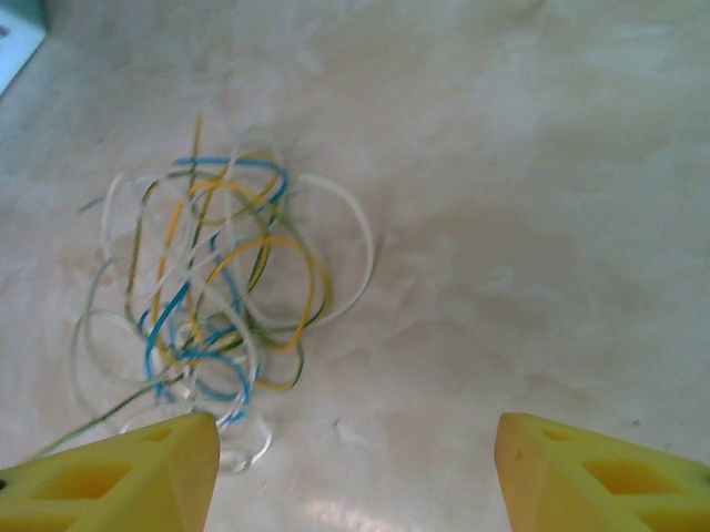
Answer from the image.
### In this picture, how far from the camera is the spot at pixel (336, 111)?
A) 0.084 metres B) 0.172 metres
B

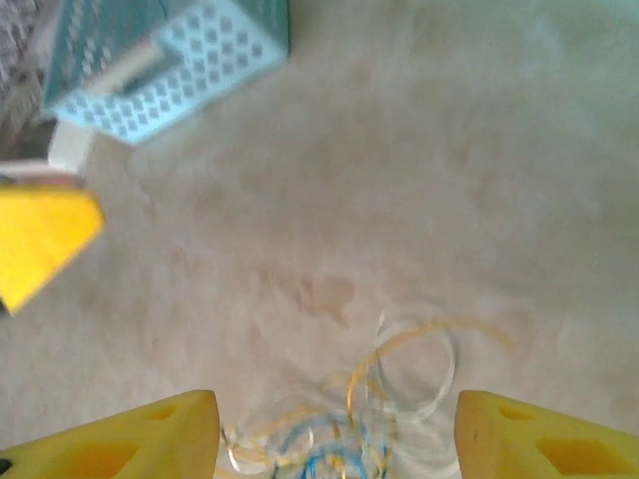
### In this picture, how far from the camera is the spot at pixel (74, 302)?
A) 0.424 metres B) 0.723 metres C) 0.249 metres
A

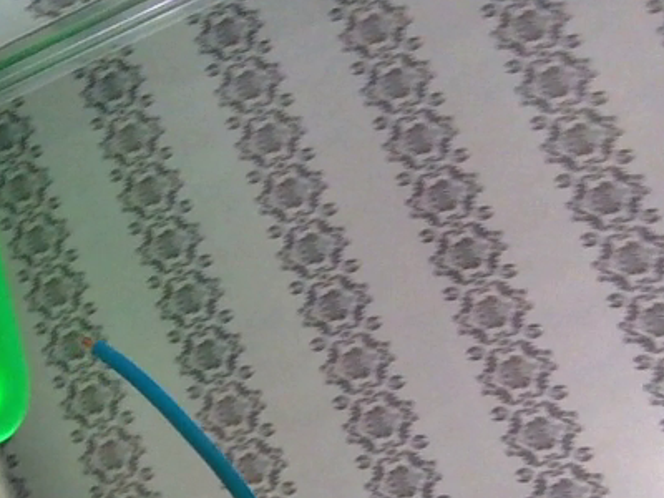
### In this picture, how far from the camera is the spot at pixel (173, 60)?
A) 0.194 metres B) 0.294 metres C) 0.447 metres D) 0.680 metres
D

